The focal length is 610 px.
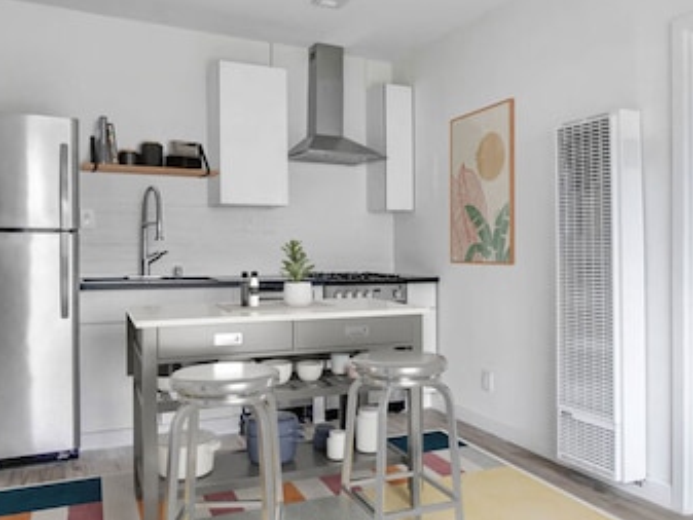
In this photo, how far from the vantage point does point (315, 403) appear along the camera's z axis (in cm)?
374

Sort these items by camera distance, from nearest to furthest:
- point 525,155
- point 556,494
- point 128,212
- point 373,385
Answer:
point 373,385, point 556,494, point 525,155, point 128,212

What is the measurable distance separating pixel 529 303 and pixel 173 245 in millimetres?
2418

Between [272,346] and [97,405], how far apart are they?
67.0 inches

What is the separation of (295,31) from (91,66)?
138 cm

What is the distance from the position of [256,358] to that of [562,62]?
2.24 m

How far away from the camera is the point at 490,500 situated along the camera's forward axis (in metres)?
2.78

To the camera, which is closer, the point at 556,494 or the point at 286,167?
the point at 556,494

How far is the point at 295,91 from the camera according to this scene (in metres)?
4.61

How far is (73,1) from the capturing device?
3.76m

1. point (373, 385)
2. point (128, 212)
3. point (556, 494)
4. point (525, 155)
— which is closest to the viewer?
point (373, 385)

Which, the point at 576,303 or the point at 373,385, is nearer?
the point at 373,385

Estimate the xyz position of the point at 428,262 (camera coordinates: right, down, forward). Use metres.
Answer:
(0.62, 0.01, 4.52)

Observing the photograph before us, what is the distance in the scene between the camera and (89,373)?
3.54m

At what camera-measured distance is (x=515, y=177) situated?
11.7 feet

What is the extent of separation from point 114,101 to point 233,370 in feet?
9.00

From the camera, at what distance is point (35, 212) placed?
3244 millimetres

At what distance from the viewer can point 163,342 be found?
7.38 feet

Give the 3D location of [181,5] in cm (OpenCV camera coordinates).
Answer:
(-102, -160, 377)

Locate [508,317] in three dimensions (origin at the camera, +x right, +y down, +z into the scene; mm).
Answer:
(987, 342, 3668)

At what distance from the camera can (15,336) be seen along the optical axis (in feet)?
10.5

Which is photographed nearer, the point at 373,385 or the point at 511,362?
the point at 373,385

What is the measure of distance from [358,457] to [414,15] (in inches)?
109
